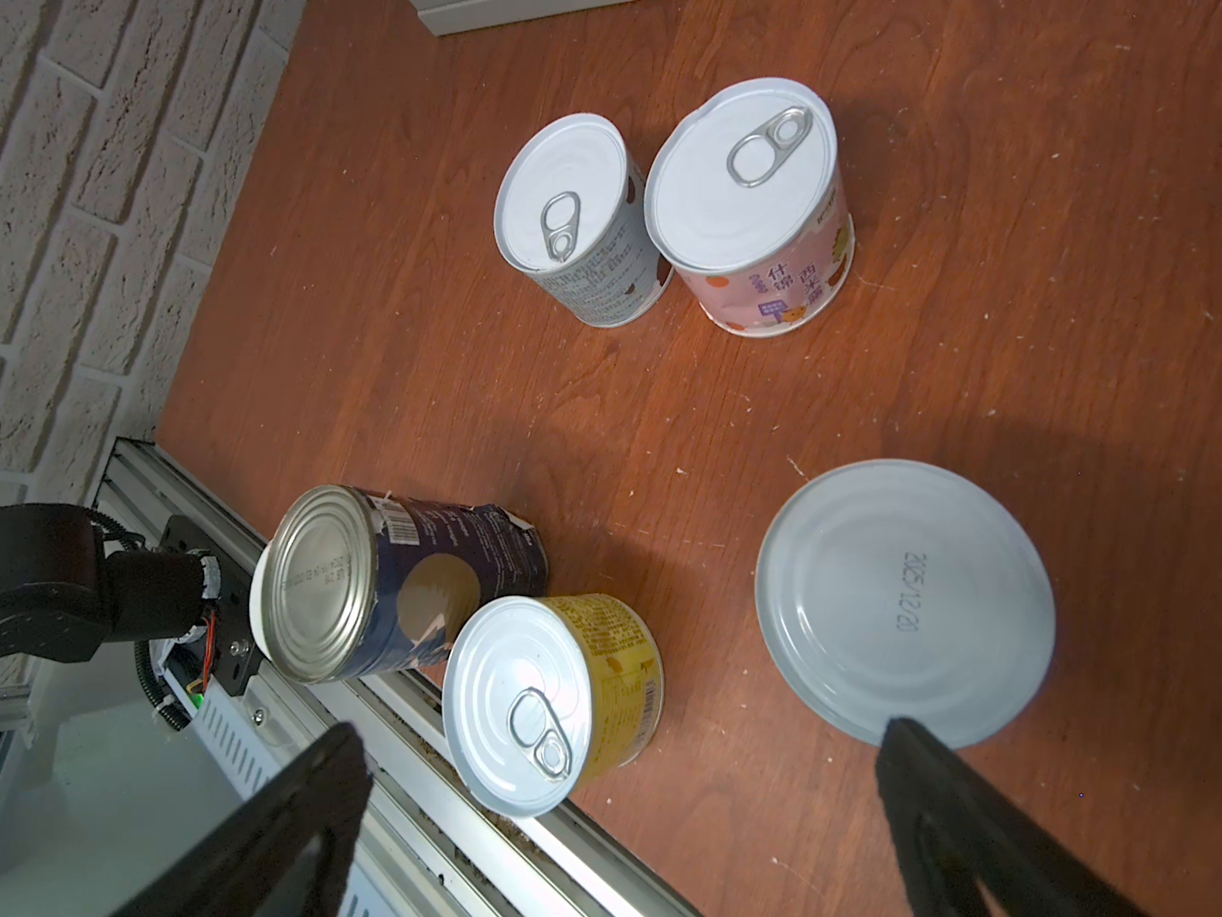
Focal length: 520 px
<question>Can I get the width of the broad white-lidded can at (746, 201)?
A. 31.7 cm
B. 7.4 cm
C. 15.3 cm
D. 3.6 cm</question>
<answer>B</answer>
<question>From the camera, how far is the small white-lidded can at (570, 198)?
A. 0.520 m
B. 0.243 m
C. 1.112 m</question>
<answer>B</answer>
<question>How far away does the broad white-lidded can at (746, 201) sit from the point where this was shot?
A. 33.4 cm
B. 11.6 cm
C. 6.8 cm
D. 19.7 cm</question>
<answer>D</answer>
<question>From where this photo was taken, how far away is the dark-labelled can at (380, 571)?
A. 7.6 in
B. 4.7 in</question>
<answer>A</answer>
